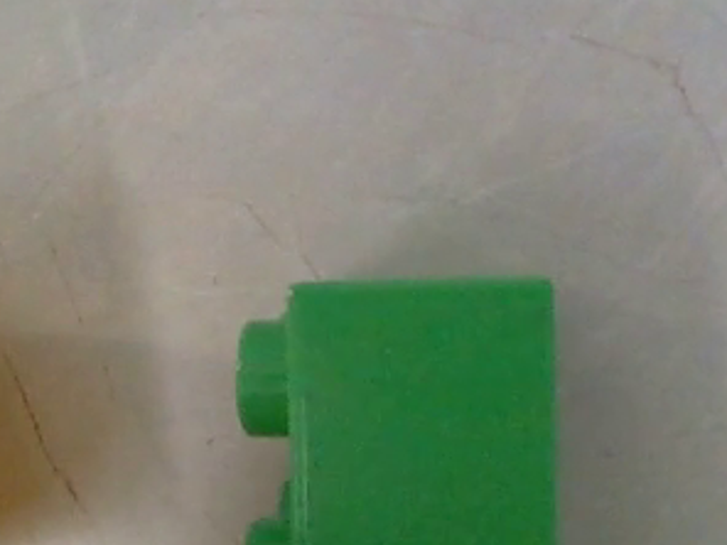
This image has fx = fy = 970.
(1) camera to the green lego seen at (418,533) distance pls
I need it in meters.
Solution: 0.068 meters.
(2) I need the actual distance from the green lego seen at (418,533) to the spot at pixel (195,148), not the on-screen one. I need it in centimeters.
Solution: Somewhere around 5.1 centimeters.
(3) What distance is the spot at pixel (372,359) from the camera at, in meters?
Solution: 0.069 meters or so.
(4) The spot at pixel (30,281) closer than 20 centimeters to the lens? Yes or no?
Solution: Yes.
